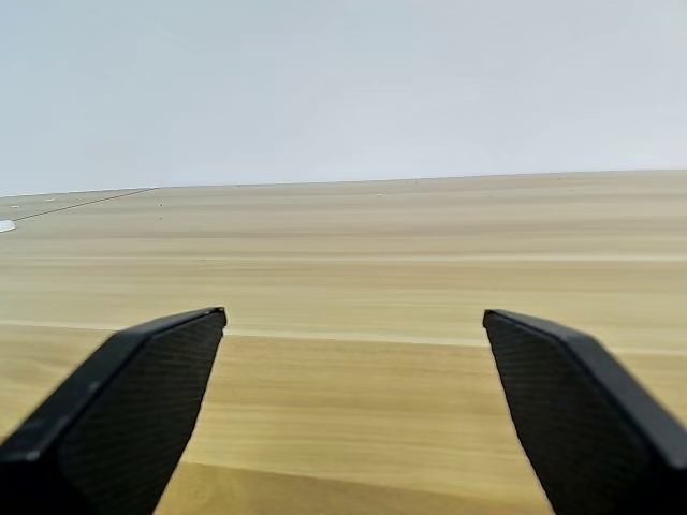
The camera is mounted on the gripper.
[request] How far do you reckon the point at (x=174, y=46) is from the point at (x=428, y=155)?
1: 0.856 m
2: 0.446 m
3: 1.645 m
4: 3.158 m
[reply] 2
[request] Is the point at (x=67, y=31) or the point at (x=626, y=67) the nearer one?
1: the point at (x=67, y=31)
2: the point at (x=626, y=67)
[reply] 2
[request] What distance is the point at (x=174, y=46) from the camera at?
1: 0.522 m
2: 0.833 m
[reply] 1
